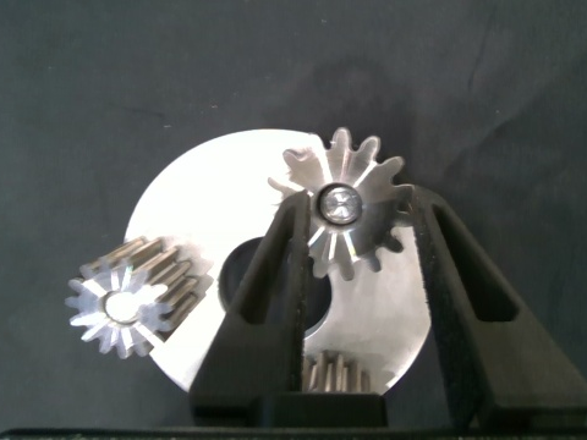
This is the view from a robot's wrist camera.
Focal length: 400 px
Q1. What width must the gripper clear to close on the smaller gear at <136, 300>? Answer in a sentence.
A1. The width across the smaller gear at <136, 300> works out to 0.045 m.

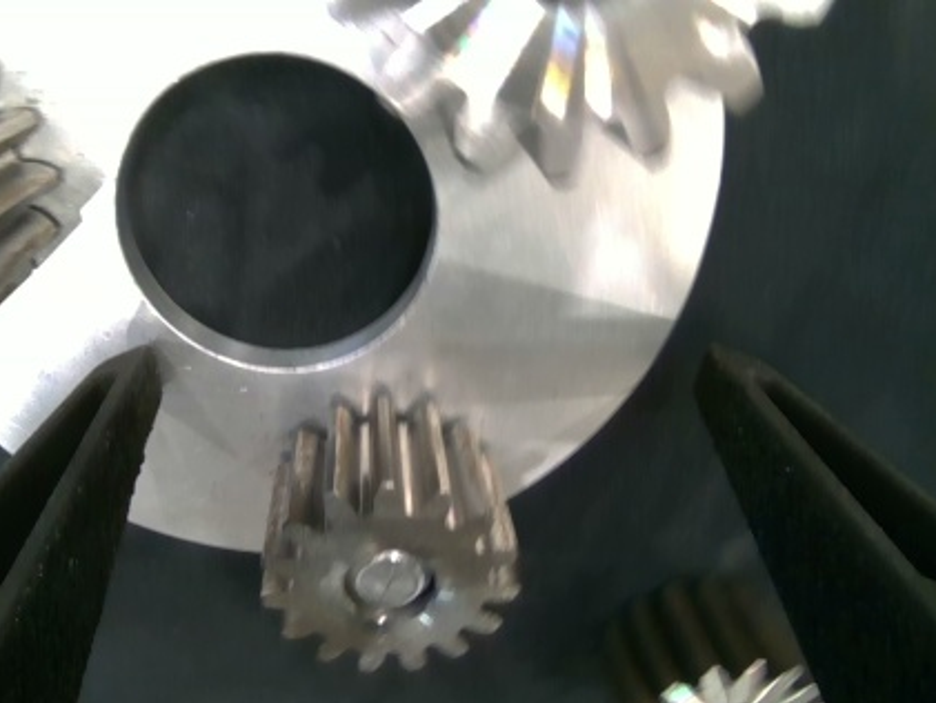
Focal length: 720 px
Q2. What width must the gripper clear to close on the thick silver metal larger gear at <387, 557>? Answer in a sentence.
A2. The width across the thick silver metal larger gear at <387, 557> works out to 0.038 m.

